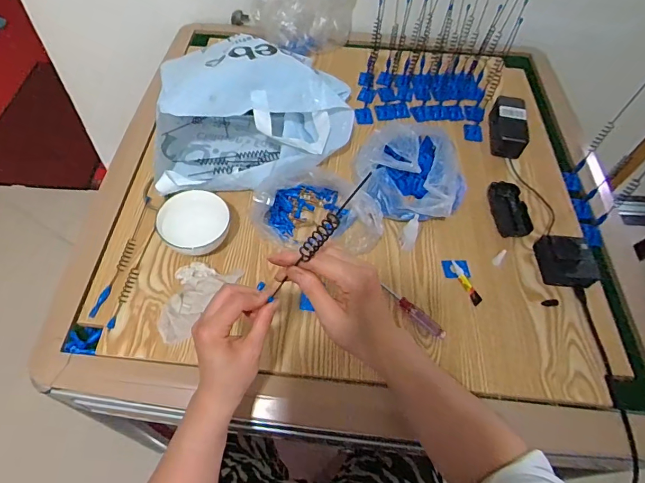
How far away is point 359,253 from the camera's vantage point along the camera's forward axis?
0.67m

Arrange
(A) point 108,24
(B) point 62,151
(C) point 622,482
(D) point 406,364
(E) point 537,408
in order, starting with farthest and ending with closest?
(B) point 62,151 > (A) point 108,24 > (E) point 537,408 > (C) point 622,482 > (D) point 406,364

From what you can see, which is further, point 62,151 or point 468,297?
point 62,151

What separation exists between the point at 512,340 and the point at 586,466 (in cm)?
30.1

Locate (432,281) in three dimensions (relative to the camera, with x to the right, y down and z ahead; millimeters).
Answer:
(172, 64, 672)

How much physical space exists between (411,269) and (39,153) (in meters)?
2.00

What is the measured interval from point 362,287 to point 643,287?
2.355ft

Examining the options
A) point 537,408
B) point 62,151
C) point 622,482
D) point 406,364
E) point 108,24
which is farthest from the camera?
point 62,151

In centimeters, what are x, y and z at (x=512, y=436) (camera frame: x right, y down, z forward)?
(17.6, 18.3, 40.7)

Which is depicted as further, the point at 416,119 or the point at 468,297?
the point at 416,119

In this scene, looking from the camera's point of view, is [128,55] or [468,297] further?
[128,55]

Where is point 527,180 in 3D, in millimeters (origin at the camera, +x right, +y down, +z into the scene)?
(393, -118, 833)

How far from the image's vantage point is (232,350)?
0.38 m

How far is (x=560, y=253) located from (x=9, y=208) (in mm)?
2157

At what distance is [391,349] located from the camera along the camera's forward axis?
38.7 cm

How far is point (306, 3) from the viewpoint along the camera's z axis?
0.94m

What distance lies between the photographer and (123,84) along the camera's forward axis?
3.934ft

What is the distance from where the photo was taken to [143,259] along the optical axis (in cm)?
65.1

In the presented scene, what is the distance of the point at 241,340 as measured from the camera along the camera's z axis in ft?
1.26

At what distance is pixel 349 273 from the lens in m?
0.34

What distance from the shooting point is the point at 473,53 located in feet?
2.88

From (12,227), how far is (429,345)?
2008 millimetres

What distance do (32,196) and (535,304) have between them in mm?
2118
